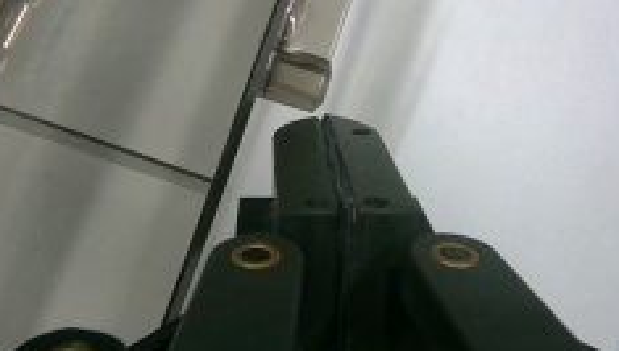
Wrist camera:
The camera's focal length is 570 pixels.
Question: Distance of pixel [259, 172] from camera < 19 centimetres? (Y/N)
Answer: Y.

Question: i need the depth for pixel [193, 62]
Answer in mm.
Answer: About 148 millimetres.

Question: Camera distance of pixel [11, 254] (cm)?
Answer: About 13.6 centimetres.

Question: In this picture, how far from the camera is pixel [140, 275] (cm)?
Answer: About 13.6 centimetres.

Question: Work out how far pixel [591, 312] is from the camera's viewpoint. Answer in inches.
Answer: About 5.3 inches.

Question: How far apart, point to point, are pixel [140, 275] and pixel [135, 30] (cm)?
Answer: About 6.5 centimetres.

